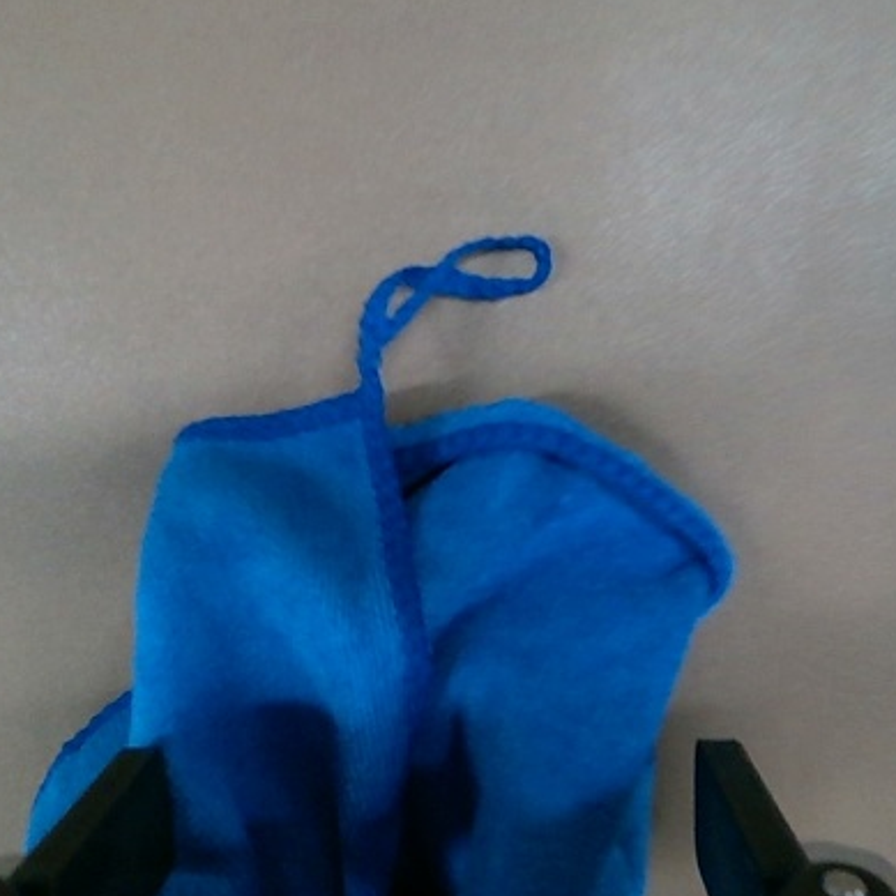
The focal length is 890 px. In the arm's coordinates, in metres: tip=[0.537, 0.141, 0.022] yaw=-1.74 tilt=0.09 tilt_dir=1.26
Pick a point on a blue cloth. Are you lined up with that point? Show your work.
Blue cloth: at (420, 643)
Where the gripper would land: (433, 761)
Gap right in the picture: about 0.001 m
Gap up in the picture: about 0.029 m
Picture right, in the arm's axes = (cos(yaw), sin(yaw)) = (cos(-1.74), sin(-1.74)) = (-0.168, -0.986)
Picture up, in the arm's axes = (-sin(yaw), cos(yaw)) = (0.986, -0.168)
Move = gap right * picture right + gap up * picture up = 0.001 * (-0.168, -0.986) + 0.029 * (0.986, -0.168) = (0.028, -0.006) m
Goal = tip + move = (0.537, 0.141) + (0.028, -0.006) = (0.565, 0.135) m
Distance to move = sqrt(0.028^2 + (-0.006)^2) = 0.029 m
Lined up (within 0.02 m)? 0.029 >= 0.02, so no
